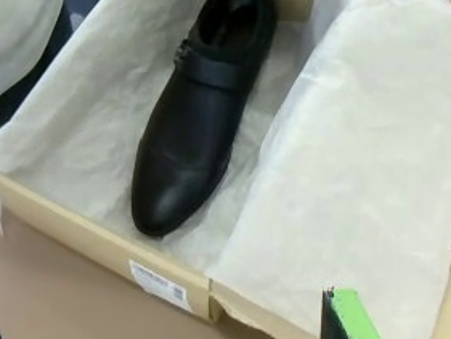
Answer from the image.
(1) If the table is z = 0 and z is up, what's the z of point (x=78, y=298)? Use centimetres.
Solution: 0.0 cm
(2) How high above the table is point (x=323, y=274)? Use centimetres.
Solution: 8.3 cm
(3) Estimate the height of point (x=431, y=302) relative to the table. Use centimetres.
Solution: 2.4 cm
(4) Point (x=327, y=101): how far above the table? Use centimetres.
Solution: 11.8 cm
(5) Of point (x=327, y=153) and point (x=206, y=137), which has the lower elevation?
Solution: Point (x=206, y=137)
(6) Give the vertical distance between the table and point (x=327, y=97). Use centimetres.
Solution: 11.8 cm
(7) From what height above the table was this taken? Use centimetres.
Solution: 51.2 cm
